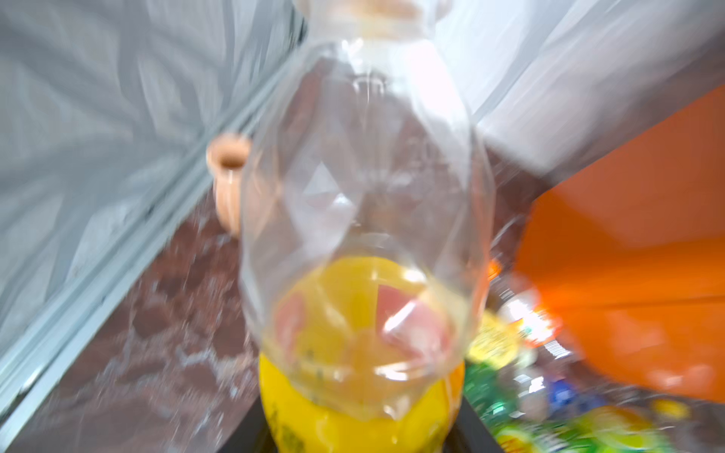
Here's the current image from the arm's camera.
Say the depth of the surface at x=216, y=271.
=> 29.8 centimeters
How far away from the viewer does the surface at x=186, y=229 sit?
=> 30.4 centimeters
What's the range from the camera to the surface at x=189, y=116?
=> 36.3 centimeters
